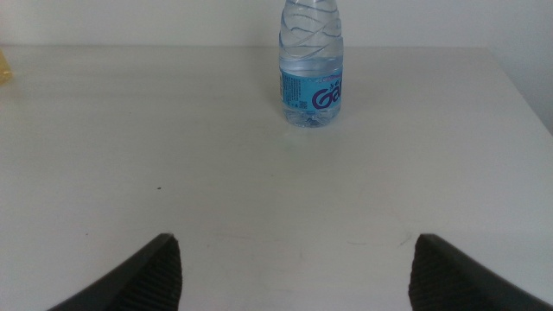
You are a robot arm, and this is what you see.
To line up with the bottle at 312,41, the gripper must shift right.
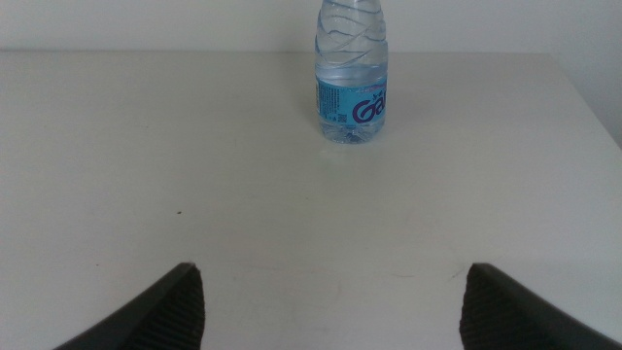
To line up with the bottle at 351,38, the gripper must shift right.
